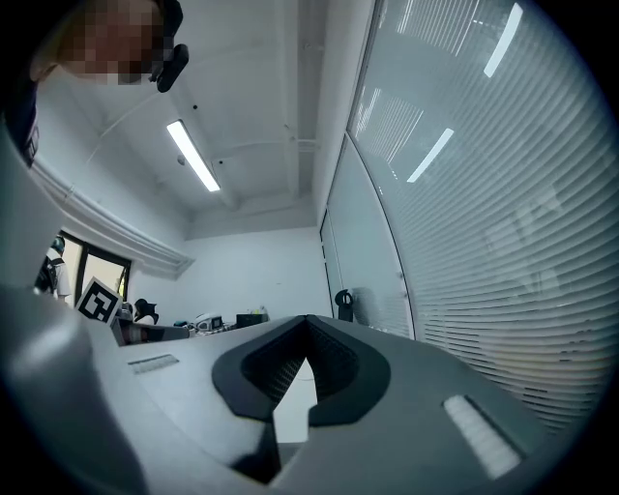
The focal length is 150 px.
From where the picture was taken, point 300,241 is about 2.96 m away.
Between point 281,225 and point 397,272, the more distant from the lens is point 281,225.
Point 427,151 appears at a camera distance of 0.42 m.
